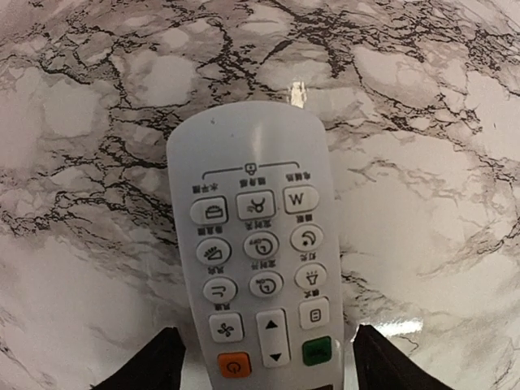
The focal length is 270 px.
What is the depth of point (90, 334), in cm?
9.5
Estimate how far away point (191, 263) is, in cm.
7.3
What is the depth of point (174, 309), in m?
0.096
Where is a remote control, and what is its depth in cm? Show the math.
Location: (249, 168)
Endpoints: (181, 257), (338, 240)
Size in pixels = sqrt((338 - 181)**2 + (257 - 240)**2) = 158 px
Real size ~ 4.5 cm
Distance = focal length * real size / size in pixels = 270 * 4.5 / 158 = 7.7 cm
